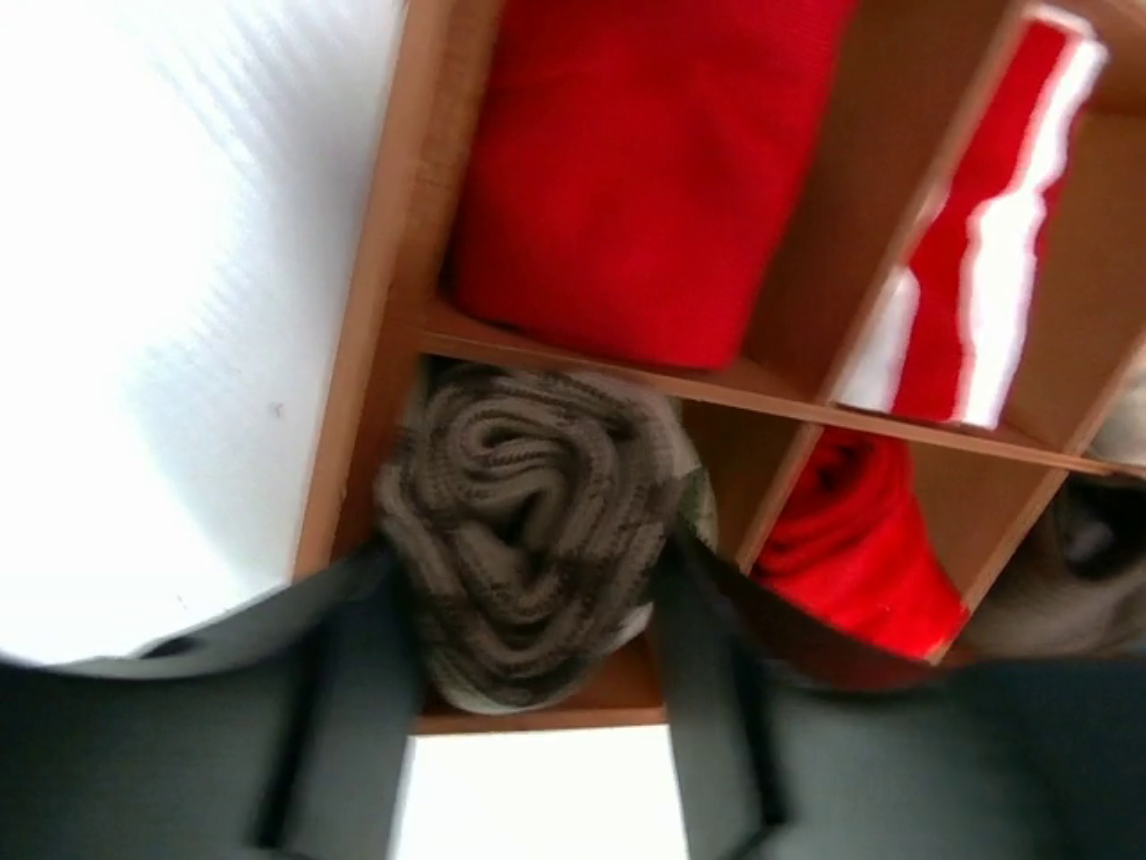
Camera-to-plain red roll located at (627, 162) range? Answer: 0.114 m
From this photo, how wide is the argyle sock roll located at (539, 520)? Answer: 0.048 m
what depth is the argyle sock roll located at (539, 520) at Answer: 0.116 m
